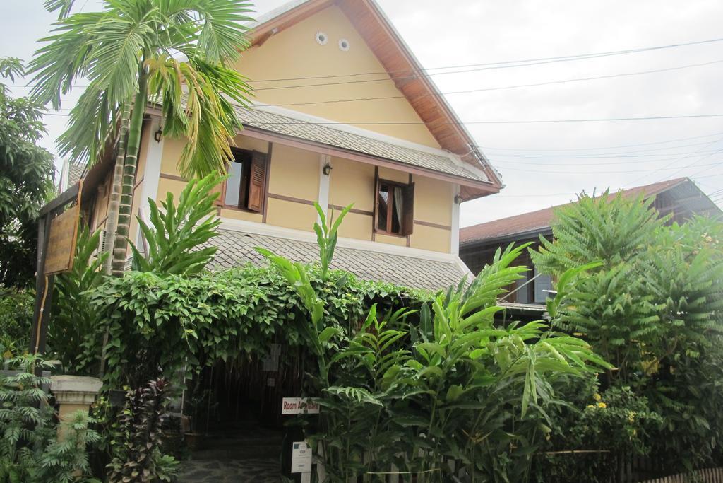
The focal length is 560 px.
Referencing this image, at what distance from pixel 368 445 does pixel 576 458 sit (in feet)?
8.77

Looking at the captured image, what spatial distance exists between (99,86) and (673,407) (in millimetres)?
7553

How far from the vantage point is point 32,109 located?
10.9m

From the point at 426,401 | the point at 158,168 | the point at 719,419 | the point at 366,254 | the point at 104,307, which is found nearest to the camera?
the point at 104,307

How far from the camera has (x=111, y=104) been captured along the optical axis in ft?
19.2

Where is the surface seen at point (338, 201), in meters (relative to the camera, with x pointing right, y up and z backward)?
(-0.47, 0.82, -11.33)

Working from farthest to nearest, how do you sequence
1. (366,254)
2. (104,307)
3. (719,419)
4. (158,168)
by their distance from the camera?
(366,254)
(158,168)
(719,419)
(104,307)

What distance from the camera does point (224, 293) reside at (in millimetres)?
5371

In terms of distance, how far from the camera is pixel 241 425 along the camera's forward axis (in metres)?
11.5

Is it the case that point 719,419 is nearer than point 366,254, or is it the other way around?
point 719,419

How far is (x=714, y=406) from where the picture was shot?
7.18 metres

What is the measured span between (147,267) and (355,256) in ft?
18.3

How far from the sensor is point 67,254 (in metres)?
5.08

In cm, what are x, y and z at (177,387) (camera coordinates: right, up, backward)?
(-168, -133, -509)

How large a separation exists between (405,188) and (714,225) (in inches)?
236

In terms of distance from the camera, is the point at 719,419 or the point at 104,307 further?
the point at 719,419

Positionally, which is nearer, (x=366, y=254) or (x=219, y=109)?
(x=219, y=109)

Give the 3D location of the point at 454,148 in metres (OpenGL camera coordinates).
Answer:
(2.22, 2.22, -13.30)

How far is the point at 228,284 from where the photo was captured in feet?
18.7

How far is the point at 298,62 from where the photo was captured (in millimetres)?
11672

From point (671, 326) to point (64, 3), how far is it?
27.3 feet

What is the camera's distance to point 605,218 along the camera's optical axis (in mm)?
7711

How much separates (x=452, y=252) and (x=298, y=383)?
281 inches
